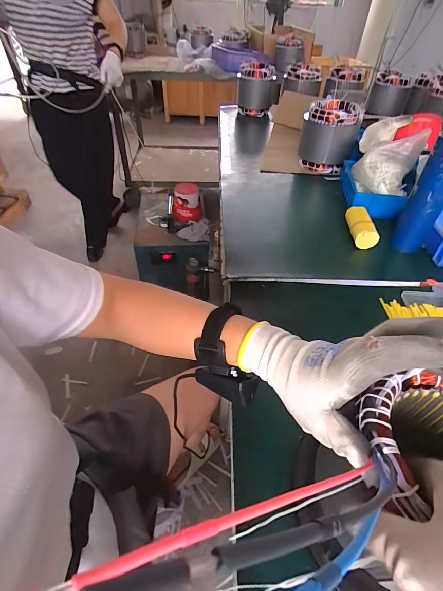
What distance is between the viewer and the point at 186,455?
97.8cm

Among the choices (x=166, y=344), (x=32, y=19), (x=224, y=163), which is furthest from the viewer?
(x=32, y=19)

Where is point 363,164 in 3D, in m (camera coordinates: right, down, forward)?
(0.351, -0.324, 0.756)

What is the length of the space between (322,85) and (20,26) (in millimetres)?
1204

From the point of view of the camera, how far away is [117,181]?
6.326ft

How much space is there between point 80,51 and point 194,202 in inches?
28.63

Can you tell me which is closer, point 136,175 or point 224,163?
point 224,163

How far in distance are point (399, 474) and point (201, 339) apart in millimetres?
193

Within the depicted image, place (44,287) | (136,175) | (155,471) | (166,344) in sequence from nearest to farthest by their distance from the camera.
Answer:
(44,287) → (166,344) → (155,471) → (136,175)

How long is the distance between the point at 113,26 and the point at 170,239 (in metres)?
0.855

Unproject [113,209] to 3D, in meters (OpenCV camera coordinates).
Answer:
(-0.686, -0.546, 1.943)

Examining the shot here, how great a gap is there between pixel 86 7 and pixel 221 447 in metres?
1.710

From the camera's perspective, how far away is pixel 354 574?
29.2cm

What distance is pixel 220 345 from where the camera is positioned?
30.5 centimetres

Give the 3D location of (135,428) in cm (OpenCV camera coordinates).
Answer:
(-15.9, 24.8, 57.0)

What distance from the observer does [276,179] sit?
895 millimetres

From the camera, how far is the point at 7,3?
1.109 metres

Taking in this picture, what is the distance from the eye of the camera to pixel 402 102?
1.366m

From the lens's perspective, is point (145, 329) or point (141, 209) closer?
point (145, 329)

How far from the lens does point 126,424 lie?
0.571 metres

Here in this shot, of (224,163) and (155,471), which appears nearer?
(155,471)

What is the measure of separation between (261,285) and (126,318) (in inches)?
11.56

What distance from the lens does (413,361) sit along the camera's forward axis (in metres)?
0.172
